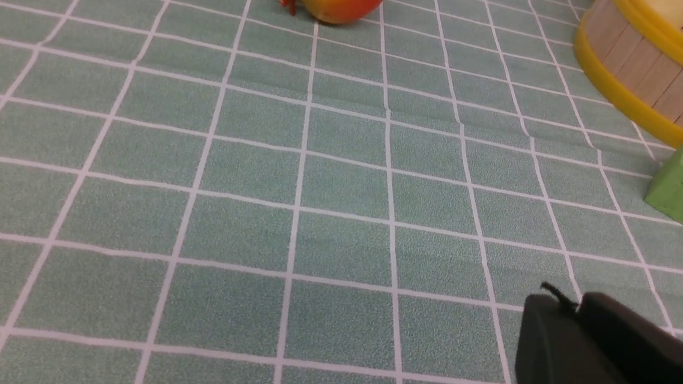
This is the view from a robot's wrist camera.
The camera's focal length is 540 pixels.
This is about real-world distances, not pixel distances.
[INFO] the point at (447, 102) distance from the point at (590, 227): 0.12 m.
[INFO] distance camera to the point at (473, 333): 0.23 m.
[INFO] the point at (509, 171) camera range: 0.32 m.
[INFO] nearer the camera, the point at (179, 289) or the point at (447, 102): The point at (179, 289).
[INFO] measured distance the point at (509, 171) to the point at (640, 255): 0.08 m.
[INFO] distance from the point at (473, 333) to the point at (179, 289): 0.12 m.
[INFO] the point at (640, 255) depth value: 0.29 m.
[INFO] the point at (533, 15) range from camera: 0.48 m.
